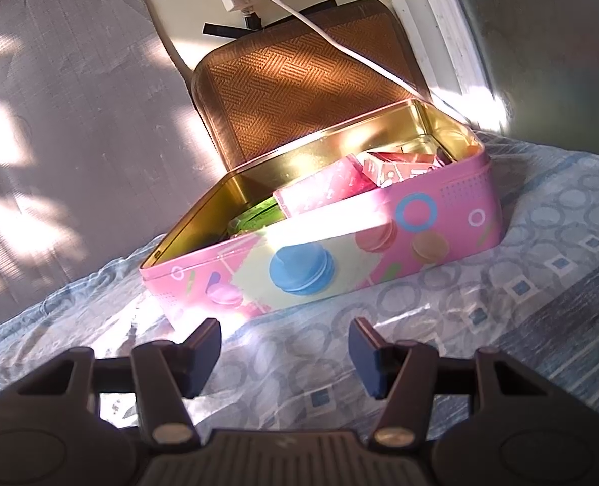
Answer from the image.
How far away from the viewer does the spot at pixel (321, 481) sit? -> Approx. 44 mm
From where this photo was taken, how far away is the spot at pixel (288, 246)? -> Approx. 269 mm
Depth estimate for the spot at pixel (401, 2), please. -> Approx. 530 mm
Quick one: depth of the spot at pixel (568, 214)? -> Approx. 232 mm
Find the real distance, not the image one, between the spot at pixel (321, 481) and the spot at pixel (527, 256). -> Approx. 229 mm
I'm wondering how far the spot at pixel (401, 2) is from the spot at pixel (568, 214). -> Approx. 489 mm
